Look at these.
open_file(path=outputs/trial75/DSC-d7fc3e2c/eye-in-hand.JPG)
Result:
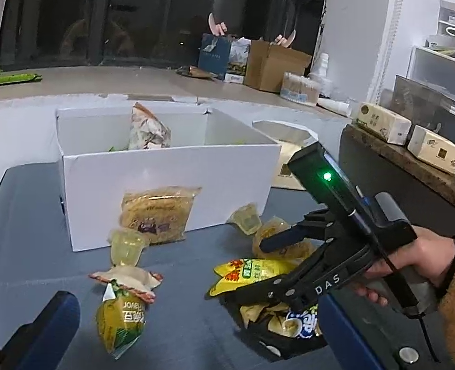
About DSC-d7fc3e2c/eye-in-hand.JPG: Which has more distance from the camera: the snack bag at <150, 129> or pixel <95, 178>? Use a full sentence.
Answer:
Of pixel <95, 178> and the snack bag at <150, 129>, the one with the larger depth is the snack bag at <150, 129>.
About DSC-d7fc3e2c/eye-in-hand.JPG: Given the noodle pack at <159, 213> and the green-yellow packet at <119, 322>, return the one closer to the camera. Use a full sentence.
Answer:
Of the noodle pack at <159, 213> and the green-yellow packet at <119, 322>, the camera is closer to the green-yellow packet.
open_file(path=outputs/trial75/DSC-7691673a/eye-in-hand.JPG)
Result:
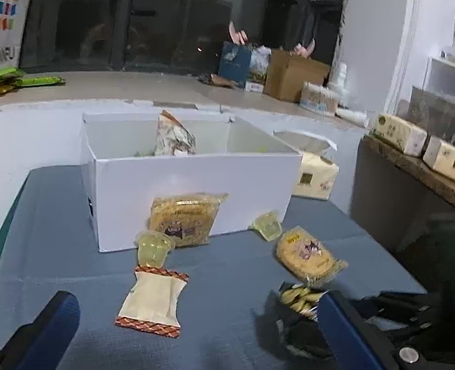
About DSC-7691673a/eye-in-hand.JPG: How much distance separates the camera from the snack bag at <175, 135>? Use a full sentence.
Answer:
In camera coordinates, the snack bag at <175, 135> has a depth of 40.3 cm.
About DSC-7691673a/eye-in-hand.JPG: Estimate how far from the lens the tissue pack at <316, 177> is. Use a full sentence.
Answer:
The tissue pack at <316, 177> appears at a camera distance of 55.0 cm.
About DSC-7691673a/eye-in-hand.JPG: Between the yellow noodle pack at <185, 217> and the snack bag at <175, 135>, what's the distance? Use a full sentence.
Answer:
distance from the yellow noodle pack at <185, 217> to the snack bag at <175, 135> is roughly 13.7 cm
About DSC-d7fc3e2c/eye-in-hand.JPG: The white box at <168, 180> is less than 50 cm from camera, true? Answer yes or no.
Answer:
yes
